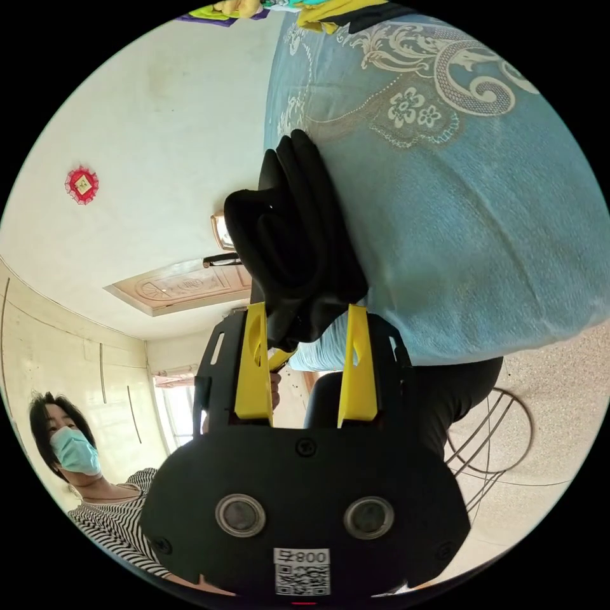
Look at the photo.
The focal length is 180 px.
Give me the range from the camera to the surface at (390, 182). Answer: 0.118 m
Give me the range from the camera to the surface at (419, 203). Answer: 0.098 m
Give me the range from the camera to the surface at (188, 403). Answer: 3.053 m
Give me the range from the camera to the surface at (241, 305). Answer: 2.746 m
